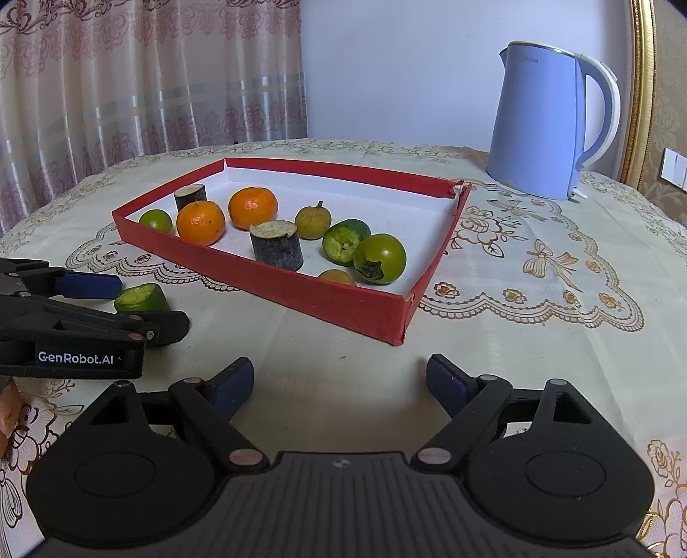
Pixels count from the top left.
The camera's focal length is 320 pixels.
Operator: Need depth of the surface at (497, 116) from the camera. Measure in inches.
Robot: 15.7in.
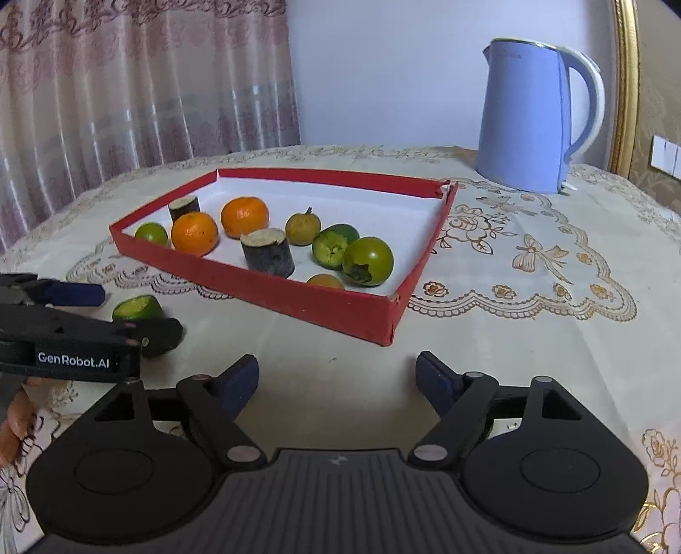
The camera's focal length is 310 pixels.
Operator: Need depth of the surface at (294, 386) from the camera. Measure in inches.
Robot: 6.2in.
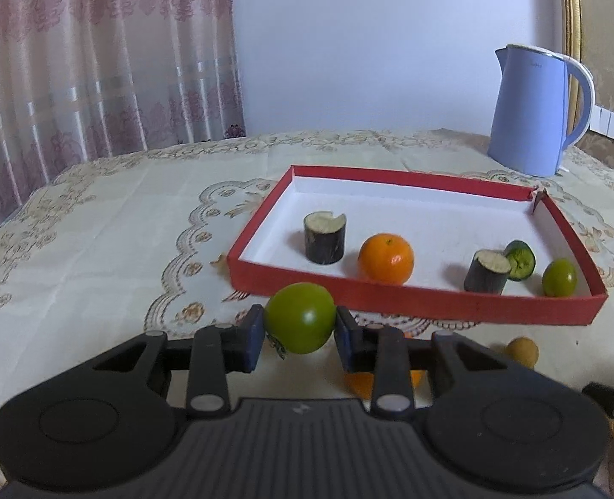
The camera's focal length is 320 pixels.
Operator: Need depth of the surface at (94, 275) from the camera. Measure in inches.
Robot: 10.3in.
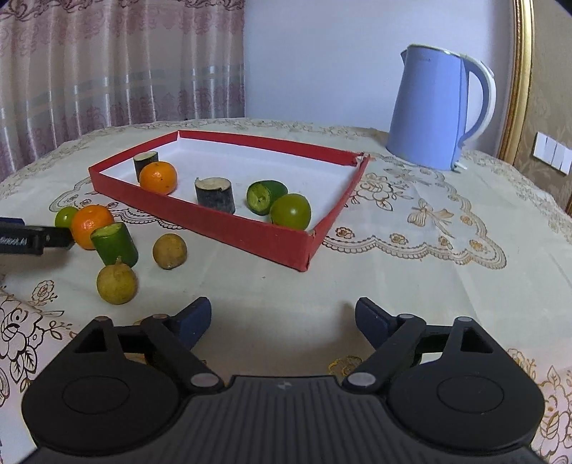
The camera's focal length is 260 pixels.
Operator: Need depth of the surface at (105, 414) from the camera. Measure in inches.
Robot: 1.5in.
